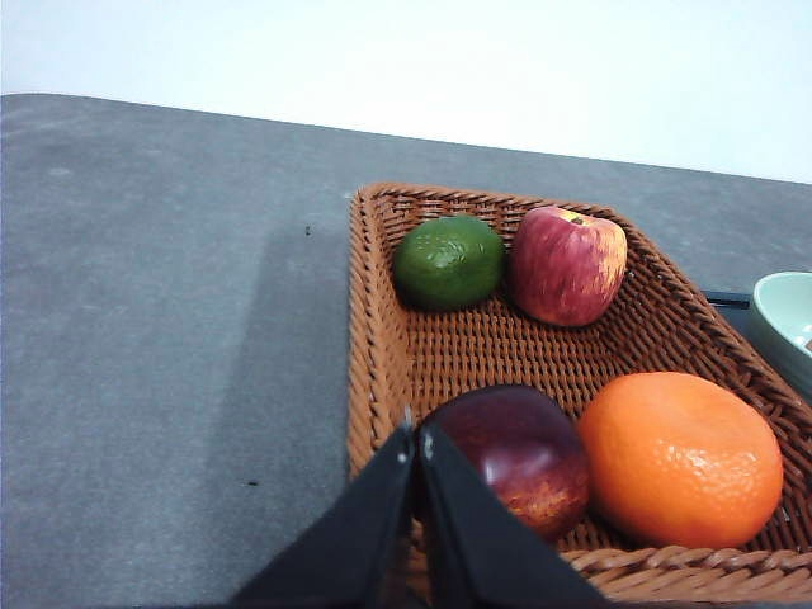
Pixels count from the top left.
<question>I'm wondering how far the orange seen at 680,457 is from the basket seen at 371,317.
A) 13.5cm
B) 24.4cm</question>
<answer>A</answer>
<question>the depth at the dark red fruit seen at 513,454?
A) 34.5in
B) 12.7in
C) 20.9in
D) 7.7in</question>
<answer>D</answer>
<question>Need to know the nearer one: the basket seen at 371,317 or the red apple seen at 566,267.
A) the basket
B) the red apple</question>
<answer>A</answer>
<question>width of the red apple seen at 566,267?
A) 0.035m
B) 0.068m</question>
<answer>B</answer>
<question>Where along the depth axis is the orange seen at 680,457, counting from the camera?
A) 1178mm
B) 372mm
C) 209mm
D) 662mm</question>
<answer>C</answer>
